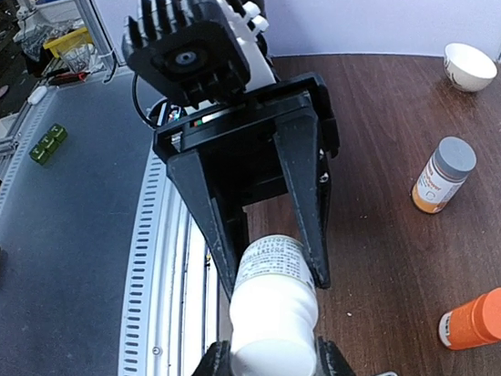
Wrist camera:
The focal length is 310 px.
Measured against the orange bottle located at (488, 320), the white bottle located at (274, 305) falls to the left in the image.
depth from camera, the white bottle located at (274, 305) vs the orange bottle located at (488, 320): closer
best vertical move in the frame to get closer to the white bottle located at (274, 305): up
